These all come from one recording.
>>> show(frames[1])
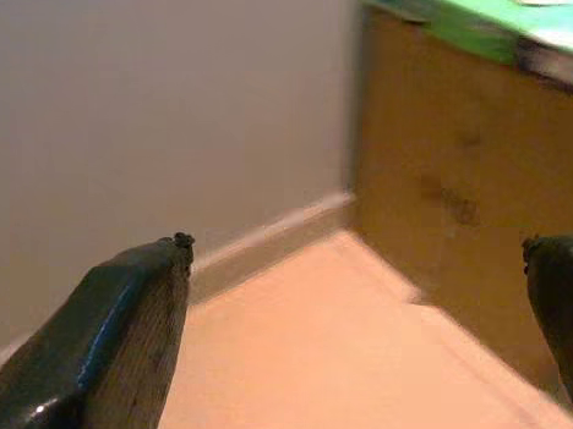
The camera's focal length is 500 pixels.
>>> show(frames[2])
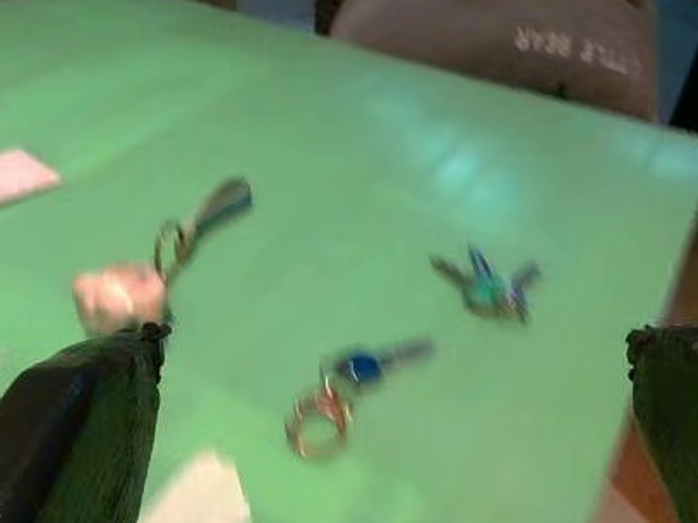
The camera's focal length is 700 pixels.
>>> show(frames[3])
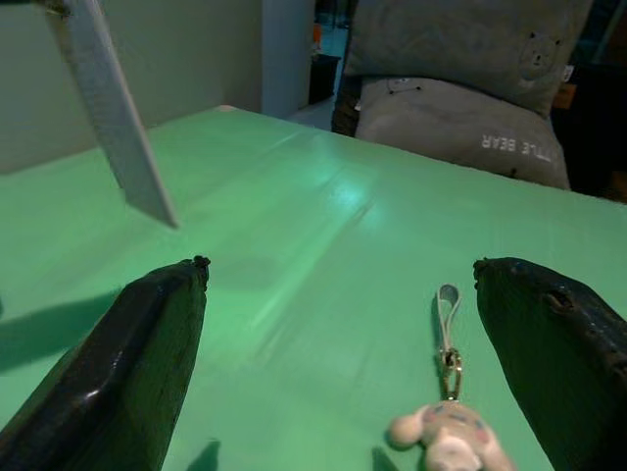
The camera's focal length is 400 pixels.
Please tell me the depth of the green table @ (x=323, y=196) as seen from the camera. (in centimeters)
~40 cm
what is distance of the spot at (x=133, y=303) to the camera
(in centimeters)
~7 cm
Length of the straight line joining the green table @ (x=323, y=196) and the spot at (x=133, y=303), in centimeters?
~33 cm
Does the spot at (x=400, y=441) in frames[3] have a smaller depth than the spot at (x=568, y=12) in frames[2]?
yes
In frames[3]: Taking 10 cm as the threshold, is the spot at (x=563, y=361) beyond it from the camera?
no
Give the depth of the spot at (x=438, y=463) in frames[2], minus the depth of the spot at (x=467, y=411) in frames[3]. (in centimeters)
7 cm
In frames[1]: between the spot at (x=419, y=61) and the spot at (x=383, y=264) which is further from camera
the spot at (x=383, y=264)
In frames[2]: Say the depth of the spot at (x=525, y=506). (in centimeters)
~24 cm
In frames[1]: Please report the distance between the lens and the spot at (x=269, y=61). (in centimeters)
~80 cm
